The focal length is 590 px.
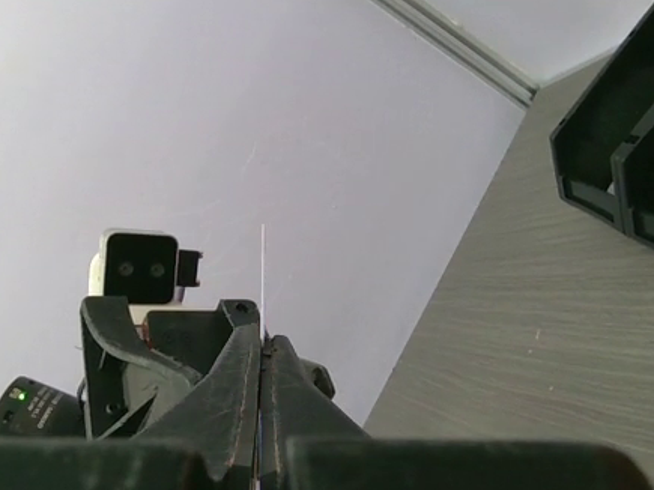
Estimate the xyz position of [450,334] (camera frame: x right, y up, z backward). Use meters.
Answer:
(0.141, -0.104, -0.689)

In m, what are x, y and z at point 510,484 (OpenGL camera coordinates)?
(0.010, -0.014, -0.034)

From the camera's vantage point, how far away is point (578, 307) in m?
0.523

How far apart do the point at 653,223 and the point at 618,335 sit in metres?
0.089

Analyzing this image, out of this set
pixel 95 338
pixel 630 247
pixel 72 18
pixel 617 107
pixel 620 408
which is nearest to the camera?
pixel 95 338

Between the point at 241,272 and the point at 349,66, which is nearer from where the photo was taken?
the point at 241,272

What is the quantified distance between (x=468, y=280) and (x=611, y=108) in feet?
0.811

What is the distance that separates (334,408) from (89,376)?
7.84 inches

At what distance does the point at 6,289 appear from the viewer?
687 mm

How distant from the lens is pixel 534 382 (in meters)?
0.517

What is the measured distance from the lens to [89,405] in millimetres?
249

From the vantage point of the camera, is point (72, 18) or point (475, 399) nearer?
point (475, 399)

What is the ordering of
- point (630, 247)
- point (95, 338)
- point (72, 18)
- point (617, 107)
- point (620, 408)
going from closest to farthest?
point (95, 338) → point (620, 408) → point (630, 247) → point (617, 107) → point (72, 18)

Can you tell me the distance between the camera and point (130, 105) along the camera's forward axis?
0.750 meters

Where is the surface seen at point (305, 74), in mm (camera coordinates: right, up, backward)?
(-31, 234, -827)

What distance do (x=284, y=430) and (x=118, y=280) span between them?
0.263 meters

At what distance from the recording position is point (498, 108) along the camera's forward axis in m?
0.909

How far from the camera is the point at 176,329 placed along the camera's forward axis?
0.300 m

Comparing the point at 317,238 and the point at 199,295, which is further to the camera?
the point at 317,238

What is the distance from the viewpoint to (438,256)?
0.860m

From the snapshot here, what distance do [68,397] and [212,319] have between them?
104 mm

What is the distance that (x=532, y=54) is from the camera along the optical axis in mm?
854

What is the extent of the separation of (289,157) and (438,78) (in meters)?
0.255
